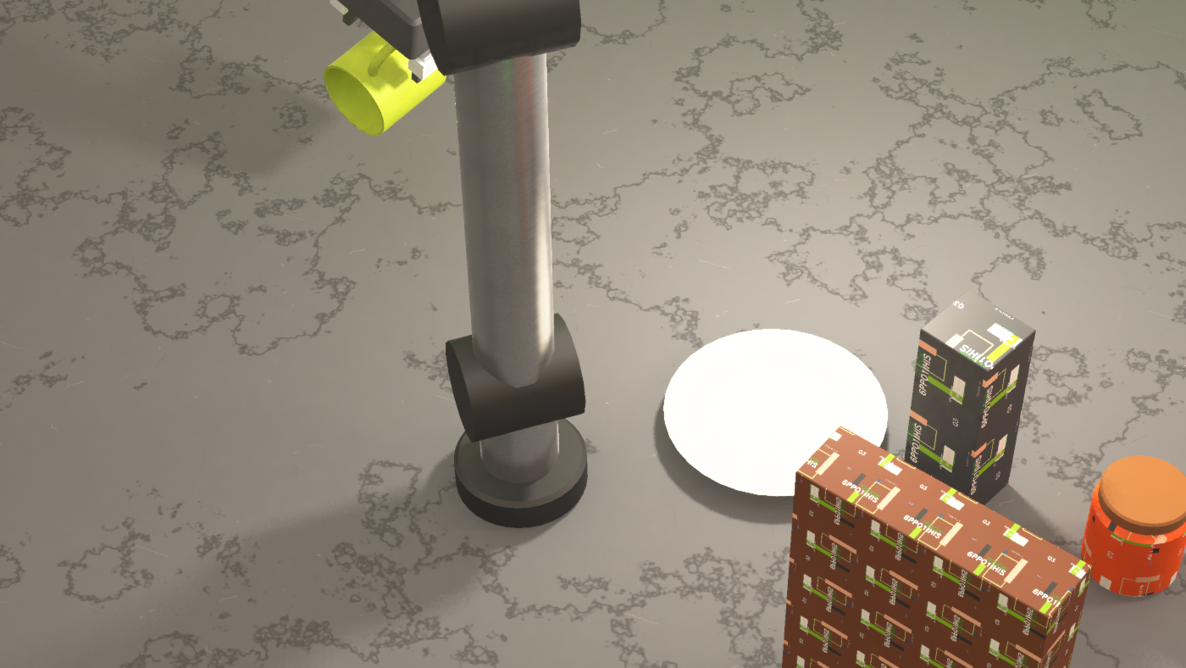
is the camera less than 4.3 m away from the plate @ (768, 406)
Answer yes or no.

Yes.

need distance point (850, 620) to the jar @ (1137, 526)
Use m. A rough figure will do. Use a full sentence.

In the real scene, point (850, 620) and the jar @ (1137, 526) are separated by 0.3 m, point to point.

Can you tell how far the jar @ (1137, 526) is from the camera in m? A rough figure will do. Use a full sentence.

The range from the camera to the jar @ (1137, 526) is 1.8 m.

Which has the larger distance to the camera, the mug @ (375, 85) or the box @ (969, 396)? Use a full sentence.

Measured from the camera, the farther of the mug @ (375, 85) and the box @ (969, 396) is the mug.

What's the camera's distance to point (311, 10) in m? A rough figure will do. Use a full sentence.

The image puts point (311, 10) at a depth of 2.4 m.

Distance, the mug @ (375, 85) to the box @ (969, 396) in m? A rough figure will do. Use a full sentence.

The estimated distance from the box @ (969, 396) to the mug @ (375, 85) is 0.7 m.

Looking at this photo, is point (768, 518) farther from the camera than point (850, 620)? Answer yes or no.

Yes.

